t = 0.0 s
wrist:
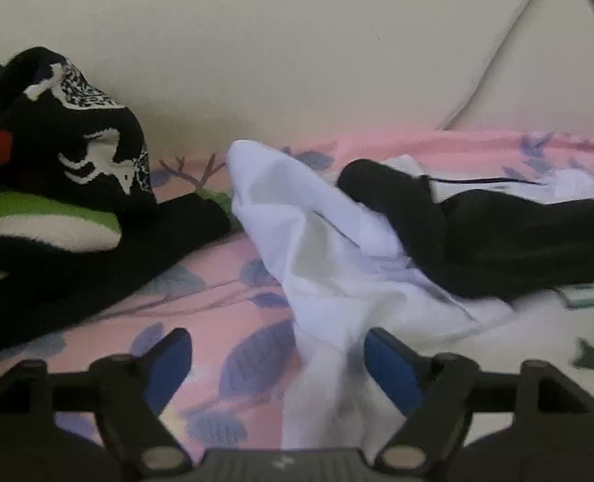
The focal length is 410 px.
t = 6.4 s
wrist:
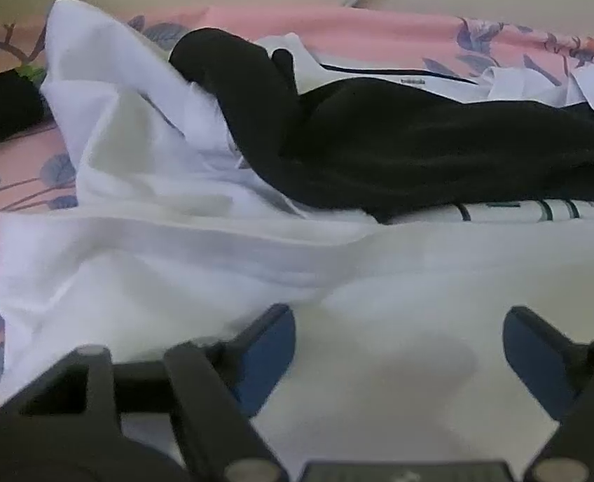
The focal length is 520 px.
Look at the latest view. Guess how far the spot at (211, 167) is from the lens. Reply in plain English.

About 8.4 in from the camera.

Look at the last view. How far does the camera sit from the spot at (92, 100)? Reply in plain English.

Roughly 8.3 in.

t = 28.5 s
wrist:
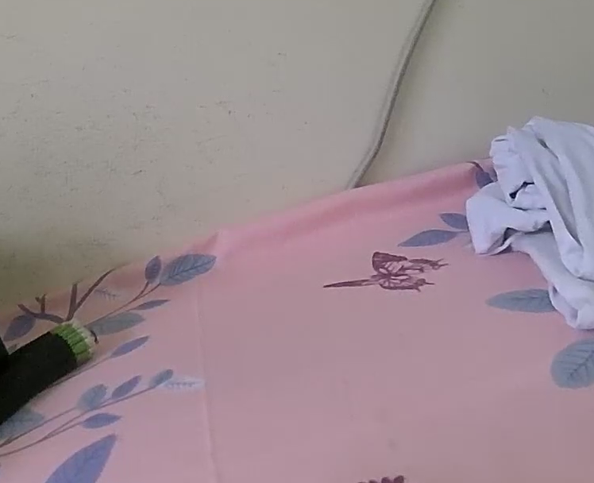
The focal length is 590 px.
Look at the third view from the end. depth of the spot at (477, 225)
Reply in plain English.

9.4 in.

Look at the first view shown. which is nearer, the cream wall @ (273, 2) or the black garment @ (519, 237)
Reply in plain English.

The nearer one is the black garment.

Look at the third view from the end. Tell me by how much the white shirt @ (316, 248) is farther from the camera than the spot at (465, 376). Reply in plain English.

My estimate is 5.1 in.

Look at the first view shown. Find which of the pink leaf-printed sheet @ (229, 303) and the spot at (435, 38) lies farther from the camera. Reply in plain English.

I think the spot at (435, 38).

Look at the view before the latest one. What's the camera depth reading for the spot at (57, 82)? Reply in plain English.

About 8.6 in.

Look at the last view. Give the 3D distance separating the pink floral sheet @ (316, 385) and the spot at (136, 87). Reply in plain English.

Straight line: 10.4 in.

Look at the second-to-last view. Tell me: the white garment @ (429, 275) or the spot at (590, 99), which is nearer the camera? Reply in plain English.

The white garment @ (429, 275) is closest.

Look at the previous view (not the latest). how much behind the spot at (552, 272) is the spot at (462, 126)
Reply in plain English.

1.8 in farther.

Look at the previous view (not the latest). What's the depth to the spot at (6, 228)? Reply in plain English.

Roughly 5.9 in from the viewpoint.

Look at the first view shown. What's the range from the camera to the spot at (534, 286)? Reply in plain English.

About 7.8 in from the camera.

